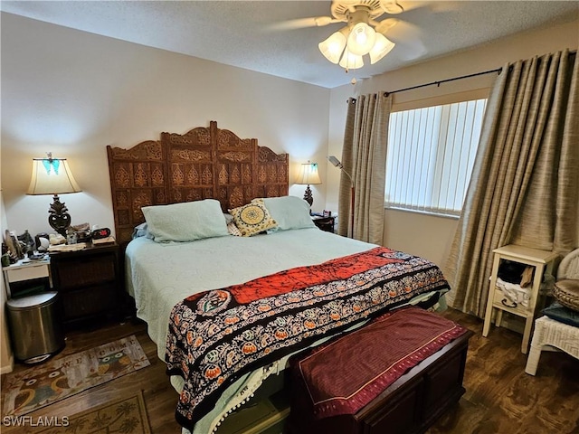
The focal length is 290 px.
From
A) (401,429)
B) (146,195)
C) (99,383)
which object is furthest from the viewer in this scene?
(146,195)

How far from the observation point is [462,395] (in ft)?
6.01

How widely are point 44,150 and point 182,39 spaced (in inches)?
58.4

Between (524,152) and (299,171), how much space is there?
2.31 m

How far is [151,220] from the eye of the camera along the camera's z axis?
2598 millimetres

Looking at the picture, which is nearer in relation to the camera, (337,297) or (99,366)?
(337,297)

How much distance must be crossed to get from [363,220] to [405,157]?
88 centimetres

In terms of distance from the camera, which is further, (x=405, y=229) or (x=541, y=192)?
(x=405, y=229)

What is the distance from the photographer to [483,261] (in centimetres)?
262

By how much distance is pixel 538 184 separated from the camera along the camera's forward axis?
7.59 ft

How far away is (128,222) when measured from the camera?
282 centimetres

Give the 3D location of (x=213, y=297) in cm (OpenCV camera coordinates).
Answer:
(-40, 43, 154)

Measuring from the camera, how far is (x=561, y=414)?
172 centimetres

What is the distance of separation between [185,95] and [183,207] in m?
1.19

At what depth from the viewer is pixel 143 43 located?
2.71 meters

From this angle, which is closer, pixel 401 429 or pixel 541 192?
pixel 401 429

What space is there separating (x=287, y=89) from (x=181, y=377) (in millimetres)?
3354

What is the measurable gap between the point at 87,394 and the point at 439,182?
11.3 ft

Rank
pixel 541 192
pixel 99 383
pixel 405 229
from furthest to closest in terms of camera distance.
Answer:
pixel 405 229
pixel 541 192
pixel 99 383

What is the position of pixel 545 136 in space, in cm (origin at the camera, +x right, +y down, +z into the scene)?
(197, -62, 226)

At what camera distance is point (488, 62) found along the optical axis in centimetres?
259

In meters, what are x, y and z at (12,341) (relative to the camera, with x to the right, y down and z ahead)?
(-1.94, 0.87, 2.05)

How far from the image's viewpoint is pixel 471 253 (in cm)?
273
